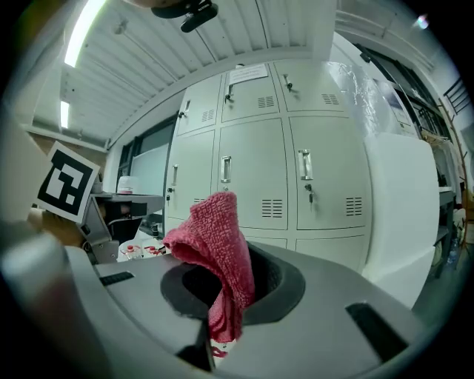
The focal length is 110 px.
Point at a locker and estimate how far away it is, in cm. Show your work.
Position in the image: (252, 160)
Edge pixels: (219, 173), (286, 173)
Size in pixels = 286 - 219 = 67 px
Real size: about 25.0 cm
Depth = focal length * real size / size in pixels = 110 * 25.0 / 67 = 41.0 cm
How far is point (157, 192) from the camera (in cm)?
165.0
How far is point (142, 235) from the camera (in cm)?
149.8
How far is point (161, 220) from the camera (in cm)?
166.0
